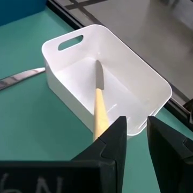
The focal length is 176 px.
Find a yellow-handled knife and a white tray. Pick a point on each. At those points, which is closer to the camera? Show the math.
Yellow-handled knife: pixel (98, 99), depth ≈ 27.0 cm
White tray: pixel (138, 69), depth ≈ 33.2 cm
Depths: 27.0 < 33.2
Closer: yellow-handled knife
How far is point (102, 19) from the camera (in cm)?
190.3
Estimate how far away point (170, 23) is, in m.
2.399
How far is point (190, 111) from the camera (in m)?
0.382
